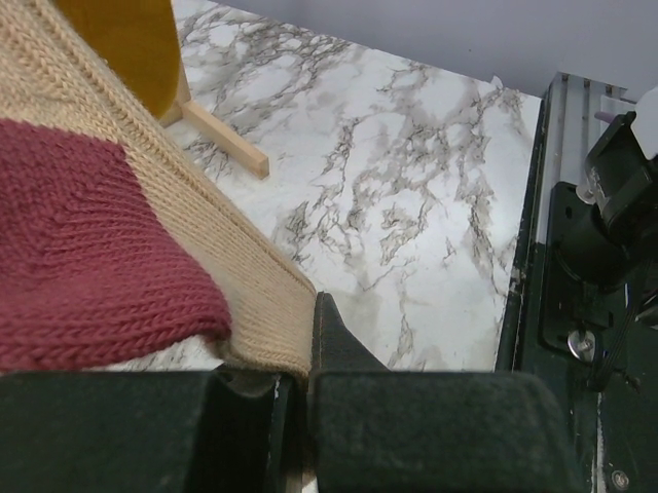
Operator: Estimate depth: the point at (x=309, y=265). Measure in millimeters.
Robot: 365 millimeters.
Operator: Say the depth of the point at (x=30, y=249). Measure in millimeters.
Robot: 61 millimeters.
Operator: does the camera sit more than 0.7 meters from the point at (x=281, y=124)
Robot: No.
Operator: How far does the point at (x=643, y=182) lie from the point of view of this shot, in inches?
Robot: 10 inches.
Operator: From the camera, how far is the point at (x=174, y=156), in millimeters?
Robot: 87 millimeters.
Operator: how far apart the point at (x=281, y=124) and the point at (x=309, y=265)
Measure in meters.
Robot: 0.19 meters.
